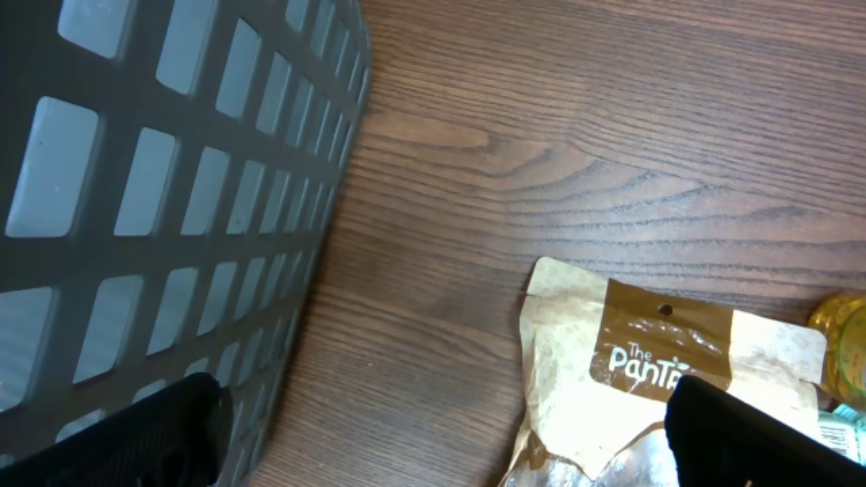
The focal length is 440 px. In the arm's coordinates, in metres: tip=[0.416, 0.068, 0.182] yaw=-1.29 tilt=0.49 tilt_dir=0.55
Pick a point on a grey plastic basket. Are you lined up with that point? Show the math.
Grey plastic basket: at (184, 102)
Where the gripper would land: (474, 303)
Gap right in the image ≈ -0.075 m
Gap up in the image ≈ 0.075 m
Image right, in the arm's axes = (cos(yaw), sin(yaw)) = (cos(-1.29), sin(-1.29)) = (0.277, -0.961)
Image up, in the arm's axes = (-sin(yaw), cos(yaw)) = (0.961, 0.277)
Move = gap right × image right + gap up × image up = -0.075 × (0.277, -0.961) + 0.075 × (0.961, 0.277) = (0.051, 0.093) m
New position = tip + move = (0.416, 0.068) + (0.051, 0.093) = (0.467, 0.161) m
Length of the move = √(0.051² + 0.093²) = 0.106 m
Lined up (within 0.02 m)? 0.106 ≥ 0.02, so no
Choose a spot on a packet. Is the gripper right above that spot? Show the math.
Packet: at (614, 338)
Where the gripper would land: (474, 303)
Gap right in the image ≈ 0.079 m
Gap up in the image ≈ -0.014 m
Image right, in the arm's axes = (cos(yaw), sin(yaw)) = (cos(-1.29), sin(-1.29)) = (0.277, -0.961)
Image up, in the arm's axes = (-sin(yaw), cos(yaw)) = (0.961, 0.277)
Move = gap right × image right + gap up × image up = 0.079 × (0.277, -0.961) + (-0.014) × (0.961, 0.277) = (0.008, -0.080) m
New position = tip + move = (0.416, 0.068) + (0.008, -0.080) = (0.424, -0.012) m
Length of the move = √(0.008² + (-0.080)²) = 0.080 m
Lined up (within 0.02 m)? 0.080 ≥ 0.02, so no
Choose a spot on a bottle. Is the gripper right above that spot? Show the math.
Bottle: at (836, 318)
Where the gripper would land: (474, 303)
Gap right in the image ≈ 0.193 m
Gap up in the image ≈ -0.002 m
Image right, in the arm's axes = (cos(yaw), sin(yaw)) = (cos(-1.29), sin(-1.29)) = (0.277, -0.961)
Image up, in the arm's axes = (-sin(yaw), cos(yaw)) = (0.961, 0.277)
Move = gap right × image right + gap up × image up = 0.193 × (0.277, -0.961) + (-0.002) × (0.961, 0.277) = (0.052, -0.186) m
New position = tip + move = (0.416, 0.068) + (0.052, -0.186) = (0.468, -0.118) m
Length of the move = √(0.052² + (-0.186)²) = 0.193 m
Lined up (within 0.02 m)? 0.193 ≥ 0.02, so no
